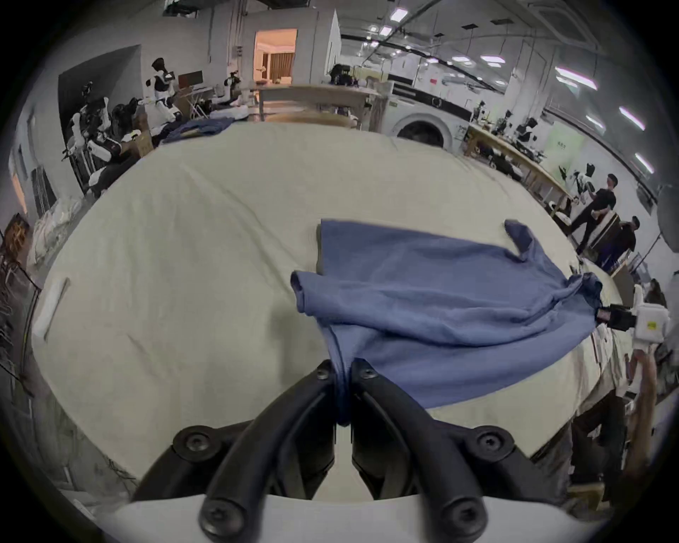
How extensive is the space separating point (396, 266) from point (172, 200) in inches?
16.57

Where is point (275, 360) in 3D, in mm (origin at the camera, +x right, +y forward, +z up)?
(-63, 179, -87)

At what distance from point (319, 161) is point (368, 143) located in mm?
285

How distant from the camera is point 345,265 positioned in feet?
0.745

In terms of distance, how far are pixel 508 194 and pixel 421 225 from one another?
0.658 metres

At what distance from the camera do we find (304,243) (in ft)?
0.887

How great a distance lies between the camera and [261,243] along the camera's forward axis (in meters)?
0.258

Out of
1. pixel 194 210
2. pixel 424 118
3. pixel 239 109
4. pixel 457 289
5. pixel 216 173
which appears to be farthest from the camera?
pixel 239 109

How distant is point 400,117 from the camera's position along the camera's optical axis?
3.207 ft

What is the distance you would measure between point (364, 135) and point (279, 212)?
0.620m

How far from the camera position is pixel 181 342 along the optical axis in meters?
0.166

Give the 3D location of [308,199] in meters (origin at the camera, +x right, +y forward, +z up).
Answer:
(-0.055, 0.335, 0.127)

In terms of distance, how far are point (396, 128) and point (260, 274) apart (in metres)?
1.321

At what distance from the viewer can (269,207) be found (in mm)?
307

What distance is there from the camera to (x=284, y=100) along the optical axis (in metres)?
1.019

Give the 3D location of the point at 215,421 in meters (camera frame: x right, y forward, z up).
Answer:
(-0.117, 0.131, -0.141)

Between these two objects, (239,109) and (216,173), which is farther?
(239,109)

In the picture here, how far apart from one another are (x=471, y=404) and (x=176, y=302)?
1.166 feet

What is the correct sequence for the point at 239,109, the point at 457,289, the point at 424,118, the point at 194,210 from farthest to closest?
1. the point at 239,109
2. the point at 424,118
3. the point at 194,210
4. the point at 457,289

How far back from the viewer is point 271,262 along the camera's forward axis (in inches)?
9.55

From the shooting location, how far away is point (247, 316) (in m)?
0.199

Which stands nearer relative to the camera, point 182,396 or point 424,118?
point 182,396

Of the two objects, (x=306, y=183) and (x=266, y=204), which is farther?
(x=306, y=183)
